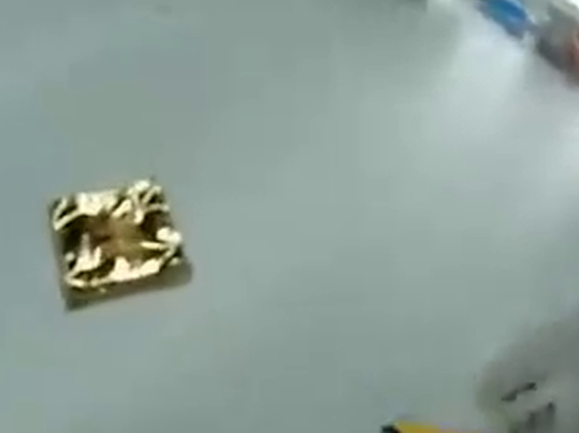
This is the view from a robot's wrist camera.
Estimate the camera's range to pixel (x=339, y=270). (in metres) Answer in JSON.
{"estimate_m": 0.236}
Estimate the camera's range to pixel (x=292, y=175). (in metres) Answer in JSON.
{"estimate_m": 0.271}
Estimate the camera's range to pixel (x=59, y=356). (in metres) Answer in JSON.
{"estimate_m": 0.155}
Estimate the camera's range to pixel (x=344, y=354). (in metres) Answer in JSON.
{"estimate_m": 0.205}
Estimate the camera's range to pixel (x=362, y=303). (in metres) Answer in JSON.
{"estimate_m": 0.228}
